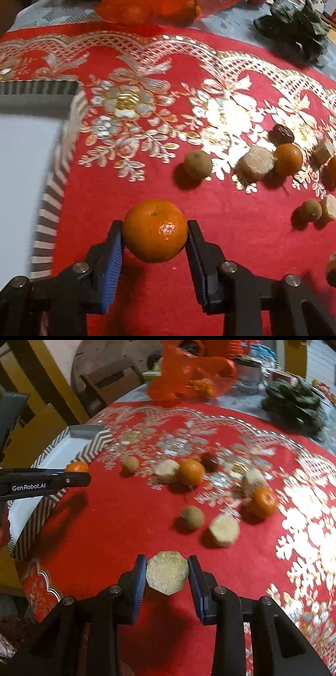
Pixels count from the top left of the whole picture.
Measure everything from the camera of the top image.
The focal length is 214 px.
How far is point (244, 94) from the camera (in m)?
0.235
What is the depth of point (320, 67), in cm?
30.9
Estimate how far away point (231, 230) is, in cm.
17.2
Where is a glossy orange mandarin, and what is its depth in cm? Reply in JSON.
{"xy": [154, 231], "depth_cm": 9.8}
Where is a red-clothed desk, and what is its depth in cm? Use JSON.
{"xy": [102, 215], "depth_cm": 16.8}
